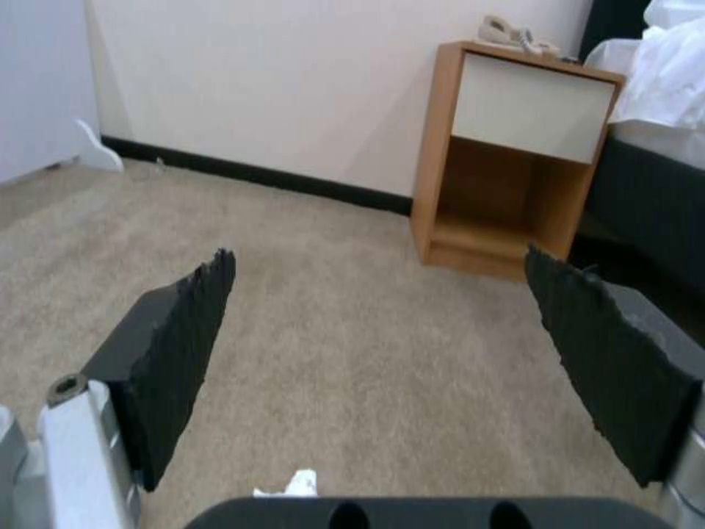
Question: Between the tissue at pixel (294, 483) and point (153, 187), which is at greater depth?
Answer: point (153, 187)

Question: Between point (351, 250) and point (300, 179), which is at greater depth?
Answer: point (300, 179)

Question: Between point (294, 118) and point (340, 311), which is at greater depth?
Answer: point (294, 118)

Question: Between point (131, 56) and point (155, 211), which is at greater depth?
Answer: point (131, 56)

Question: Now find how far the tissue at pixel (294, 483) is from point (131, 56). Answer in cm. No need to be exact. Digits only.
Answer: 122

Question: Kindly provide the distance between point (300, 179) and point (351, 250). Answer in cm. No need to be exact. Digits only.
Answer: 38

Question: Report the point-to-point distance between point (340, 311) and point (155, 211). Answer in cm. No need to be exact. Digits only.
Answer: 60

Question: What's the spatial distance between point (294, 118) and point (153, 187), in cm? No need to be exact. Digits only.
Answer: 47

